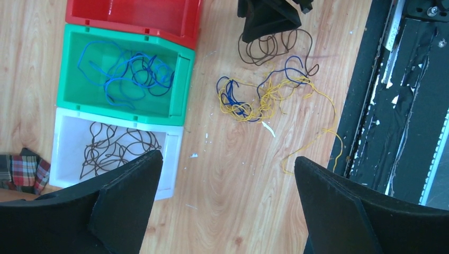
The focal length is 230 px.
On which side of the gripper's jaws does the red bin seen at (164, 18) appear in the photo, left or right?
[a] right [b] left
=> b
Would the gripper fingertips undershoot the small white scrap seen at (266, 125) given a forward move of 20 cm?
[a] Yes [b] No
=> b
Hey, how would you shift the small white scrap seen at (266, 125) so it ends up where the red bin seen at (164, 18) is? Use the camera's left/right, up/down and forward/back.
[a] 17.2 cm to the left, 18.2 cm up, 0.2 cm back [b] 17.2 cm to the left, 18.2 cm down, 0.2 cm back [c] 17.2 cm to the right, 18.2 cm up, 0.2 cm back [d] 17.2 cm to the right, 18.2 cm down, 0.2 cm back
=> a
